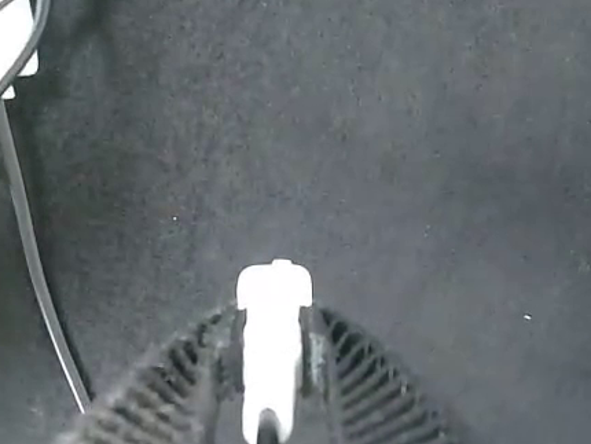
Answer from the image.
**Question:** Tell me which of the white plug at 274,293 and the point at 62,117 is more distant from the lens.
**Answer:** The point at 62,117.

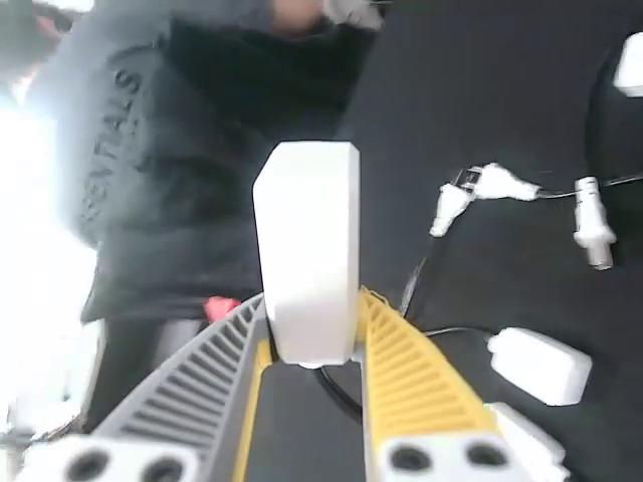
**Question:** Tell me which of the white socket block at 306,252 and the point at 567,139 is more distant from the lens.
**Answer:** The point at 567,139.

